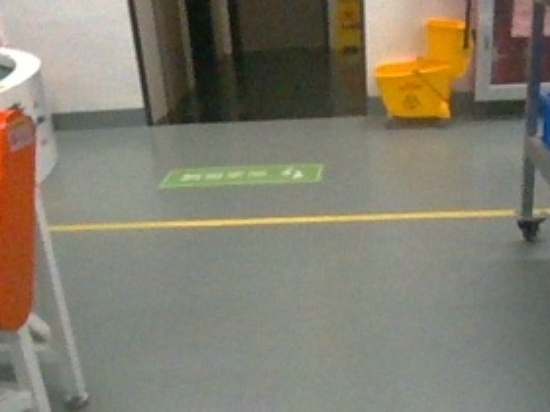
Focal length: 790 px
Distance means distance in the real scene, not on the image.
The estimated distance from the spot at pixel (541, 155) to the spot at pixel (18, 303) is 169 cm.
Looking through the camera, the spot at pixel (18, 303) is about 161 cm away.
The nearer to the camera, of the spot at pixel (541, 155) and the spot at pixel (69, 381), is the spot at pixel (69, 381).
